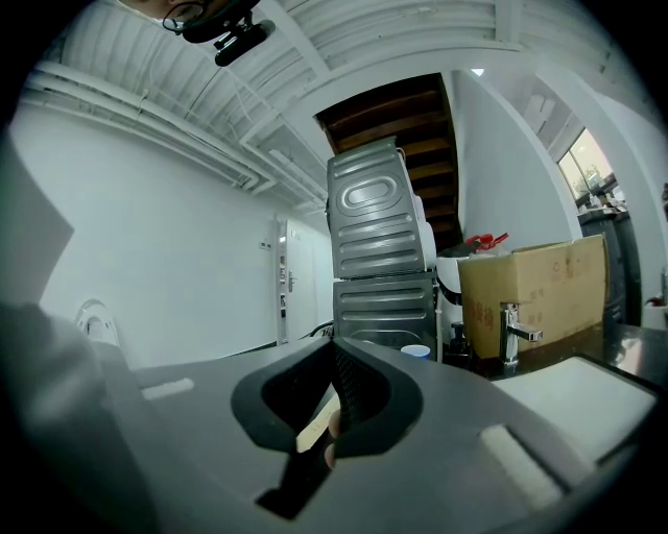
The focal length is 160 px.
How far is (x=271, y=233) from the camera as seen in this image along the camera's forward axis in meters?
2.294

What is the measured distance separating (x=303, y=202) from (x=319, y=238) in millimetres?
949

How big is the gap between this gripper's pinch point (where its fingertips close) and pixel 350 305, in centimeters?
71.9

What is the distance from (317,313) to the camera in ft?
9.625

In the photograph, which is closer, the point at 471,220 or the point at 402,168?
the point at 402,168

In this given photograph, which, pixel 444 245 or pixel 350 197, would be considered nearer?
pixel 350 197

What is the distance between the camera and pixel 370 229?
795mm

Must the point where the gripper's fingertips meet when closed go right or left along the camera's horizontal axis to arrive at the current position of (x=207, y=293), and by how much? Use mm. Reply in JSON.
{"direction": "left", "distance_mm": 1339}

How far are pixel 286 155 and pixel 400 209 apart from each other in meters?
1.533

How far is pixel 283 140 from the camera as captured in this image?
1.518m

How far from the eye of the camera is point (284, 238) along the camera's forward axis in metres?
2.381

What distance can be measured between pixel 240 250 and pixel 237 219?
409 millimetres

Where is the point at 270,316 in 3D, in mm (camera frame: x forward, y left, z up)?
(2064, 903, -764)

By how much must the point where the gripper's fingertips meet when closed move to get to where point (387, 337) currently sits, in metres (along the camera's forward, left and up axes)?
(0.588, -0.261, -0.308)

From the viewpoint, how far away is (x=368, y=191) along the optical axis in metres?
0.818

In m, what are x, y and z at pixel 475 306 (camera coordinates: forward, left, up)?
(0.567, -0.645, -0.201)

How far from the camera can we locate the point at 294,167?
67.24 inches

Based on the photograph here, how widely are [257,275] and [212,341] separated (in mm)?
973

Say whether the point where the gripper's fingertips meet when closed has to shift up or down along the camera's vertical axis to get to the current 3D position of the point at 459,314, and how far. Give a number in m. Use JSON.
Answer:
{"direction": "down", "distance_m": 0.342}

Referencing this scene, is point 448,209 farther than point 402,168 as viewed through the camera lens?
Yes

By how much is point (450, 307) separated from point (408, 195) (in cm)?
96.6

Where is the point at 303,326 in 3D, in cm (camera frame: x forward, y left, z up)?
(249.3, 53.0, -108.1)

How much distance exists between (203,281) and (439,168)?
2.793 meters

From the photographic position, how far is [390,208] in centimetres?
75.6

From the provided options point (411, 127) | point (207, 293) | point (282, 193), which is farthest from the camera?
point (282, 193)

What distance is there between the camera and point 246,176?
1.764 metres

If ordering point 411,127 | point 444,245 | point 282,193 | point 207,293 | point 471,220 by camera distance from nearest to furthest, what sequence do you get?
point 411,127
point 207,293
point 471,220
point 444,245
point 282,193
